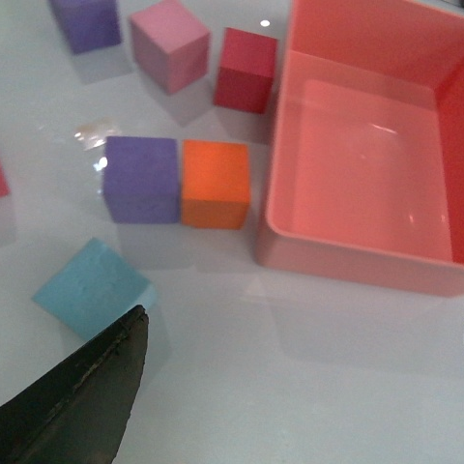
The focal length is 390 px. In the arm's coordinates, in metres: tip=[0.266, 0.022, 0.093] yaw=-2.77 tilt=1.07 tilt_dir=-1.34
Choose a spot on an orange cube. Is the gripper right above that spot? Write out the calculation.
Orange cube: at (215, 166)
Going straight down, the gripper lands at: (205, 416)
Error right in the picture ~ -0.020 m, after correcting for the viewing angle (in raw pixels, the point is right of the landing spot)
Error up in the picture ~ 0.194 m
Picture right, in the arm's axes = (cos(yaw), sin(yaw)) = (cos(-2.77), sin(-2.77)) = (-0.932, -0.363)
Picture up, in the arm's axes = (-sin(yaw), cos(yaw)) = (0.363, -0.932)
Move = error right * picture right + error up * picture up = -0.020 * (-0.932, -0.363) + 0.194 * (0.363, -0.932) = (0.089, -0.174) m
Target = tip + move = (0.266, 0.022) + (0.089, -0.174) = (0.355, -0.152) m
Length of the move = sqrt(0.089**2 + (-0.174)**2) = 0.195 m
Lined up (within 0.02 m)? 0.195 >= 0.02, so no
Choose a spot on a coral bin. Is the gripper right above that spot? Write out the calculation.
Coral bin: at (395, 188)
Going straight down, the gripper lands at: (205, 416)
Error right in the picture ~ 0.196 m
Error up in the picture ~ 0.250 m
Picture right, in the arm's axes = (cos(yaw), sin(yaw)) = (cos(-2.77), sin(-2.77)) = (-0.932, -0.363)
Picture up, in the arm's axes = (-sin(yaw), cos(yaw)) = (0.363, -0.932)
Move = error right * picture right + error up * picture up = 0.196 * (-0.932, -0.363) + 0.250 * (0.363, -0.932) = (-0.092, -0.304) m
Target = tip + move = (0.266, 0.022) + (-0.092, -0.304) = (0.174, -0.282) m
Length of the move = sqrt((-0.092)**2 + (-0.304)**2) = 0.318 m
Lined up (within 0.02 m)? 0.318 >= 0.02, so no
